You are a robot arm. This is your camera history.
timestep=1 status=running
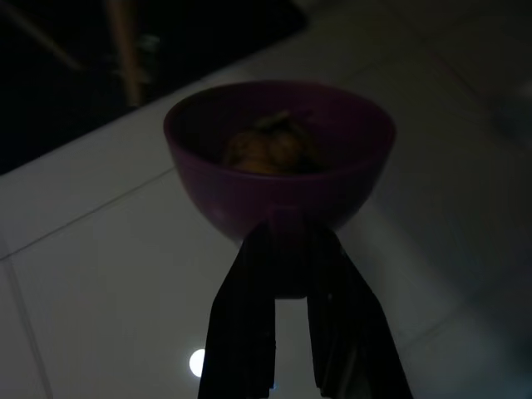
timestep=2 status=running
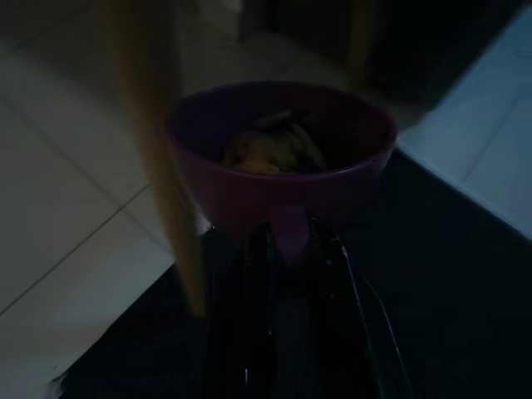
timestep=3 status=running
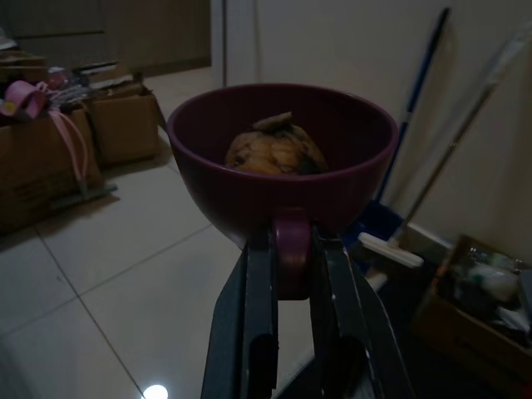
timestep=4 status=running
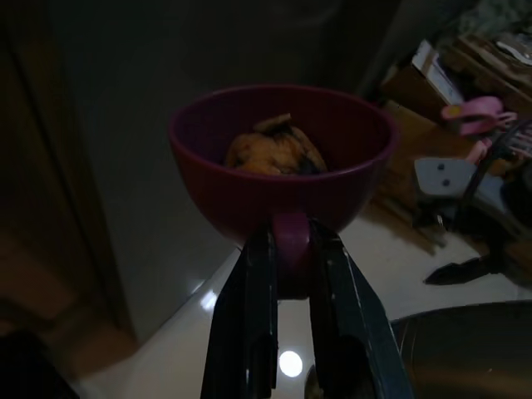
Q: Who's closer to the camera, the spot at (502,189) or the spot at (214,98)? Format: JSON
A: {"value": "spot at (214,98)"}
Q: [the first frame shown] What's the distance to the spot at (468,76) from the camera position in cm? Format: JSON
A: {"value_cm": 90.2}
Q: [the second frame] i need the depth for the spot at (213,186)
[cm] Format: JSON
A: {"value_cm": 11.4}
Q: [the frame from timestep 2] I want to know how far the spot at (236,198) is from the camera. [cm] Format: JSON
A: {"value_cm": 11.1}
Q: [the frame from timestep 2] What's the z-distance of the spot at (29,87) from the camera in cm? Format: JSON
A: {"value_cm": 91.4}
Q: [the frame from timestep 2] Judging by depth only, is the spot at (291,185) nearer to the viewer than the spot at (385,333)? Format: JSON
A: {"value": false}
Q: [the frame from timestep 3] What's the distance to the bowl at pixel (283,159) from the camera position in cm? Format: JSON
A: {"value_cm": 13.7}
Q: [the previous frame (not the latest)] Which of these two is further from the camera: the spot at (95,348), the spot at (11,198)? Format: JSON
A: {"value": "spot at (11,198)"}
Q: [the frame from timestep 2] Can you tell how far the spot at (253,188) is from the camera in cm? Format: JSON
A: {"value_cm": 10.4}
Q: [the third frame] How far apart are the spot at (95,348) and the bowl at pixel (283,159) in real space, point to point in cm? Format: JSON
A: {"value_cm": 90.9}
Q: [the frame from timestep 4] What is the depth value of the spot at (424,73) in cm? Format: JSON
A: {"value_cm": 87.8}
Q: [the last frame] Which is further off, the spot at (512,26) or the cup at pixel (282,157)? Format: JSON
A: {"value": "spot at (512,26)"}
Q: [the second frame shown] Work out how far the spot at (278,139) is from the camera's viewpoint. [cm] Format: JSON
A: {"value_cm": 15.9}
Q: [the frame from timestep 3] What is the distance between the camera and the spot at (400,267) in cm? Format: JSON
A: {"value_cm": 103.2}
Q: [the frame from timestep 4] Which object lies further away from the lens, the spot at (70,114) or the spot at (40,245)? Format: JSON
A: {"value": "spot at (40,245)"}
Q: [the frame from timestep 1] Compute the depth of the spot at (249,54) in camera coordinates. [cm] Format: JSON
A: {"value_cm": 94.0}
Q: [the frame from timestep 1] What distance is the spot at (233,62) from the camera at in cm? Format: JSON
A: {"value_cm": 92.7}
